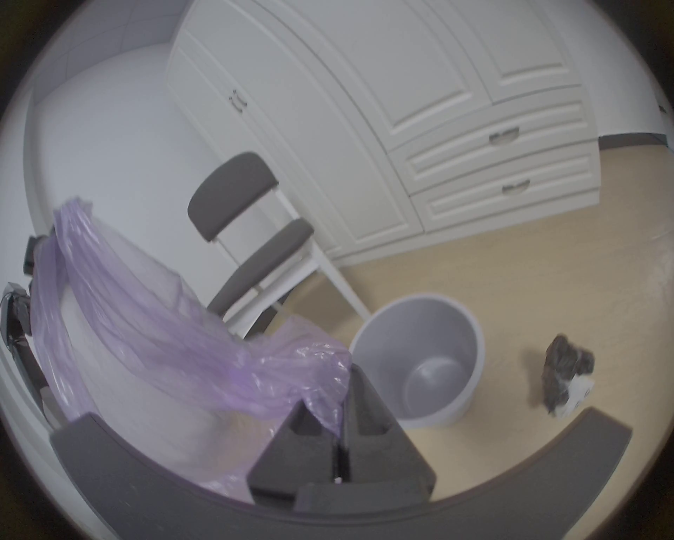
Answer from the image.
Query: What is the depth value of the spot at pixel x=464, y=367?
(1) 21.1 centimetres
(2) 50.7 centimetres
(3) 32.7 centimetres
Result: 3
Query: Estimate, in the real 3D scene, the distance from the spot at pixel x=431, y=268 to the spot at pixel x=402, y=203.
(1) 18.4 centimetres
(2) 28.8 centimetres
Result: 2
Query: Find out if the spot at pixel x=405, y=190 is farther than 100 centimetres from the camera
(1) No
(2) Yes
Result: 1
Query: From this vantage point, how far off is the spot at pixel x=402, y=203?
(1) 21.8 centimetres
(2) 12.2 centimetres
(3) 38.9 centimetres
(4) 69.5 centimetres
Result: 4
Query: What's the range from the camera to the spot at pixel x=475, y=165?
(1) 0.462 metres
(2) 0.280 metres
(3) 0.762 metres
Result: 1
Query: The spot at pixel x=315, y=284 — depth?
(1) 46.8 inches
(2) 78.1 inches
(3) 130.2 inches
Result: 1
